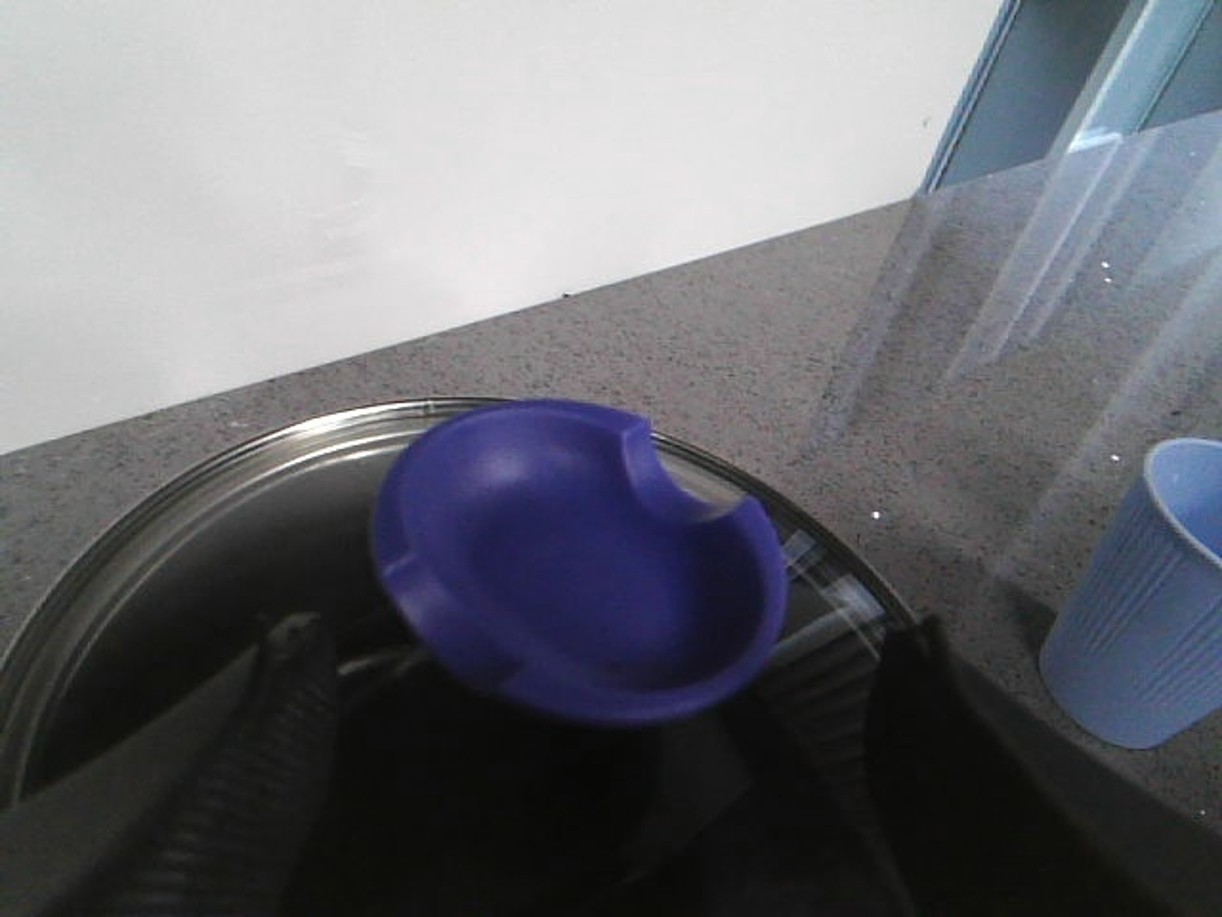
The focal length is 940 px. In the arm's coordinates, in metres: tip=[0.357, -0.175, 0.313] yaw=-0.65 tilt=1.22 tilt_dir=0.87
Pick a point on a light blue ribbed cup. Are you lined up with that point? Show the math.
Light blue ribbed cup: pixel (1131, 658)
Where the gripper would land if lowered vertically: (605, 697)
Offset right in the image ~ 0.219 m
Offset up in the image ~ 0.139 m
Image right, in the arm's axes = (cos(yaw), sin(yaw)) = (cos(-0.65), sin(-0.65)) = (0.796, -0.605)
Image up, in the arm's axes = (-sin(yaw), cos(yaw)) = (0.605, 0.796)
Move = offset right * image right + offset up * image up = 0.219 * (0.796, -0.605) + 0.139 * (0.605, 0.796) = (0.258, -0.022) m
Target = tip + move = (0.357, -0.175) + (0.258, -0.022) = (0.615, -0.197) m
Length of the move = sqrt(0.258**2 + (-0.022)**2) = 0.259 m
Lined up (within 0.02 m)? 0.259 >= 0.02, so no
